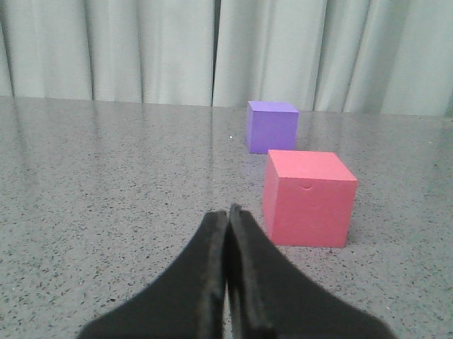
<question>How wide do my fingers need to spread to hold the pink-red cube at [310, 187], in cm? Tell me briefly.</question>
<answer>The pink-red cube at [310, 187] is approximately 7.7 centimeters in width.</answer>
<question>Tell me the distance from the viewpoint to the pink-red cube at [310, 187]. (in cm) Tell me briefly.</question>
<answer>Measured from the camera, the pink-red cube at [310, 187] is 25.8 centimeters away.</answer>
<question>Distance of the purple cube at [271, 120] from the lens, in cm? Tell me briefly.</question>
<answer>The depth of the purple cube at [271, 120] is 45.5 centimeters.</answer>
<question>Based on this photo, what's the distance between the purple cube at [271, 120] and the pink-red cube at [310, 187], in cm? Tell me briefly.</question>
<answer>The purple cube at [271, 120] and the pink-red cube at [310, 187] are 20.9 centimeters apart.</answer>
